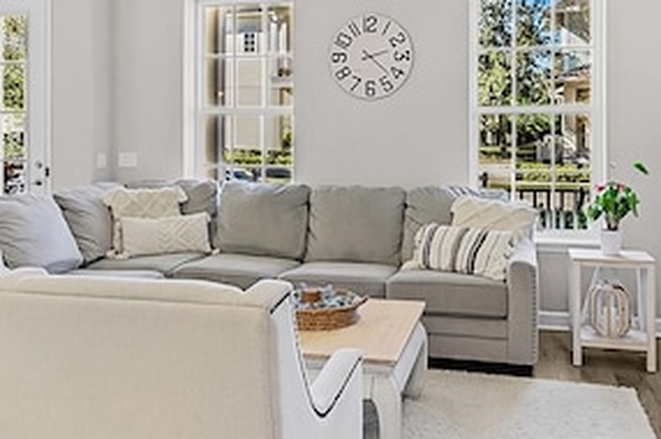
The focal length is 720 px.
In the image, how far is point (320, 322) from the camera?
3.01 meters

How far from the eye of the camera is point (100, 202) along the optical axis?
4708 millimetres

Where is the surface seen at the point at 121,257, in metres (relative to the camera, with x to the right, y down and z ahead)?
(-1.30, 0.22, 4.52)

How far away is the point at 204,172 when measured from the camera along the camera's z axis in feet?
18.1

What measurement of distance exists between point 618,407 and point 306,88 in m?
2.86

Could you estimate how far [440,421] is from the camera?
3275 millimetres

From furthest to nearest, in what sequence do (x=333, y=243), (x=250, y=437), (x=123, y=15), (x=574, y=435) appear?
(x=123, y=15)
(x=333, y=243)
(x=574, y=435)
(x=250, y=437)

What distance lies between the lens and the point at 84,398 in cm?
157

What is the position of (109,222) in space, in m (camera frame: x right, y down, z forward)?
(-1.43, 0.01, 4.69)

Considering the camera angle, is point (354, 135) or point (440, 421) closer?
point (440, 421)

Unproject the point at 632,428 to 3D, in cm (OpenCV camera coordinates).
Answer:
(130, 89, 321)

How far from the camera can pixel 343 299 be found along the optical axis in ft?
10.6

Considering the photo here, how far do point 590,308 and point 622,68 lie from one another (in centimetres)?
154

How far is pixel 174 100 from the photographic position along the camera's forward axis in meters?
5.37

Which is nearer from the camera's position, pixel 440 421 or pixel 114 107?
pixel 440 421

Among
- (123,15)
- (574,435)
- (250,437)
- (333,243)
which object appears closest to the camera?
(250,437)

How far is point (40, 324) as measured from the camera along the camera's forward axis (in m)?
1.55

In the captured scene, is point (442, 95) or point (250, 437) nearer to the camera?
point (250, 437)

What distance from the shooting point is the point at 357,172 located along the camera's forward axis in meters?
5.04

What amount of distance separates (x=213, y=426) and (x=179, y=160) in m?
4.09

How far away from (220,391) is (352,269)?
111 inches

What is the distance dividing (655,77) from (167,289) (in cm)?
396

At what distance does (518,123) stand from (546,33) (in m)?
0.64
